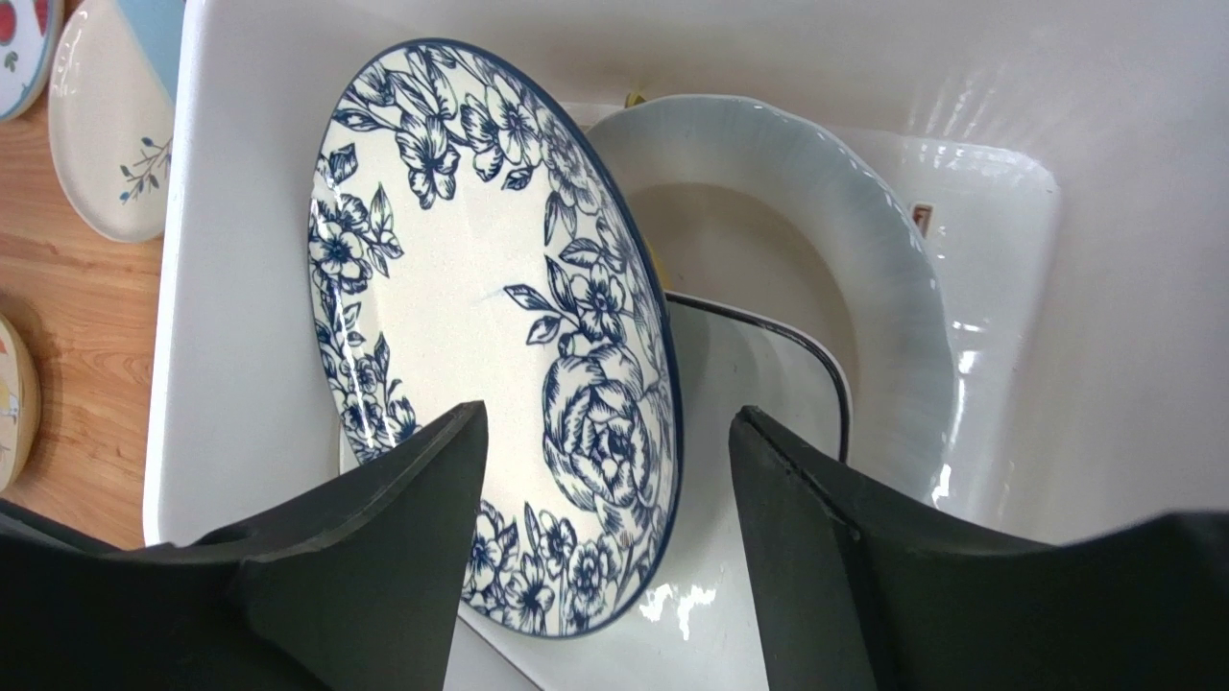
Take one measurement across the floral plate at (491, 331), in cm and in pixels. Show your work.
Actual size ≈ 20.8 cm
Edge pixels: (406, 43), (584, 633)
Size in the image = sqrt((584 - 406)^2 + (633 - 43)^2) = 616 px
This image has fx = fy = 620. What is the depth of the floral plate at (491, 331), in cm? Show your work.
Depth = focal length * actual size / size in the image = 620 * 20.8 / 616 = 20.9 cm
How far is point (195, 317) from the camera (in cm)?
24.7
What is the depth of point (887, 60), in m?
0.215
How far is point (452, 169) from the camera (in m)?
0.216
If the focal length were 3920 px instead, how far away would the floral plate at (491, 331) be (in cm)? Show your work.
Depth = focal length * actual size / size in the image = 3920 * 20.8 / 616 = 132.4 cm
